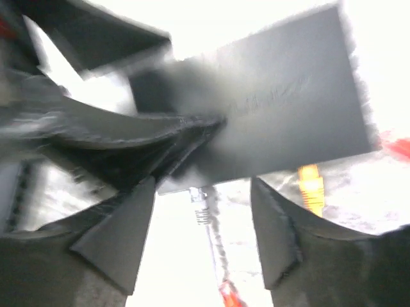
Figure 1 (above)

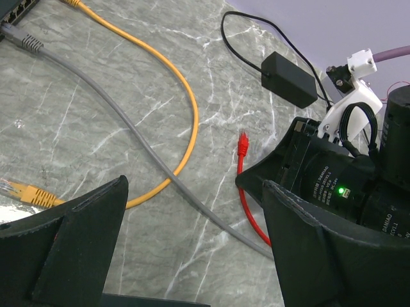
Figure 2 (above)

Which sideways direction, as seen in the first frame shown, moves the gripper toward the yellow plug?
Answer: right
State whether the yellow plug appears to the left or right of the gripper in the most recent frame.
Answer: left
